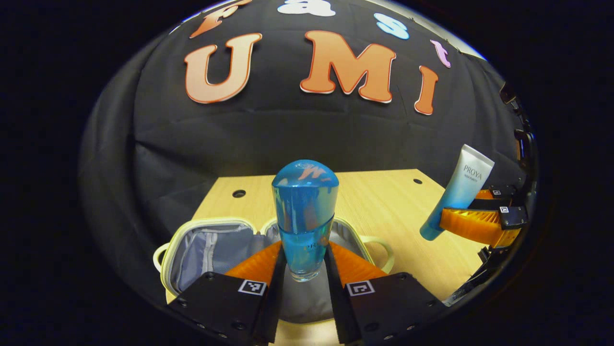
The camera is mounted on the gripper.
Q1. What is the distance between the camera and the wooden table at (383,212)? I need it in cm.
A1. 49.1 cm

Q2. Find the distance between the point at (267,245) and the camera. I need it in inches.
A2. 12.3 in

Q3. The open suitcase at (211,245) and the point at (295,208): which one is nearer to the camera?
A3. The point at (295,208)

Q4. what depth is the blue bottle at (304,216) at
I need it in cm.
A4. 8.4 cm

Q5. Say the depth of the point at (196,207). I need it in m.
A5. 0.657 m

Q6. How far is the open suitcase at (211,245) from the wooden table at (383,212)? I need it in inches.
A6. 22.2 in

